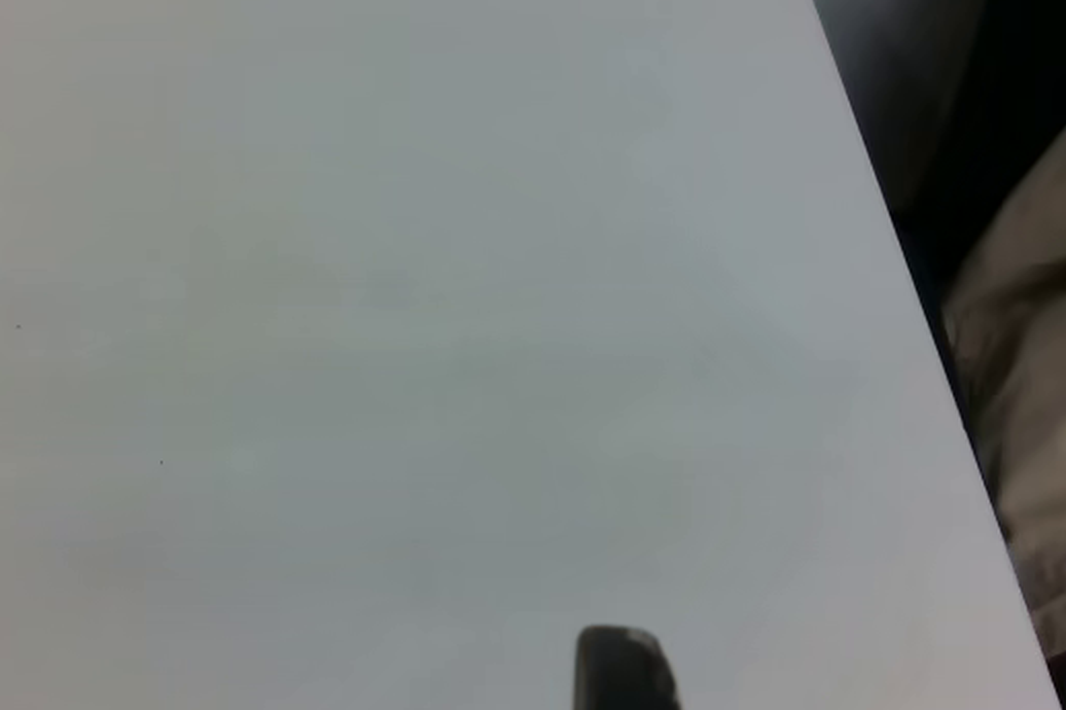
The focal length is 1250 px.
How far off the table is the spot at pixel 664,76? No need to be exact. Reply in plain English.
Its height is 0 cm.
